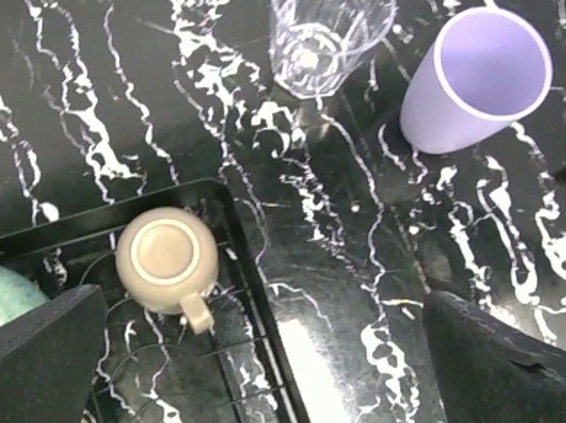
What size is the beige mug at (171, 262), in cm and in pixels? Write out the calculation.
Real size ≈ 6.3 cm
Endpoints: (120, 237), (214, 284)
Size in the image = √((214 - 120)² + (284 - 237)²) = 105 px
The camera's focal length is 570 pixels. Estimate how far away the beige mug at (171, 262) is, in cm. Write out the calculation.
Distance = focal length · real size / size in the image = 570 · 6.3 / 105 = 34.2 cm
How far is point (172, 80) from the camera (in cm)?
44.5
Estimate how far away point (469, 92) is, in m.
0.429
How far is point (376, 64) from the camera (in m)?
0.468
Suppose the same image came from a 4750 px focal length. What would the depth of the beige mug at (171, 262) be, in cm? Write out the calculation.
Distance = focal length · real size / size in the image = 4750 · 6.3 / 105 = 285.0 cm
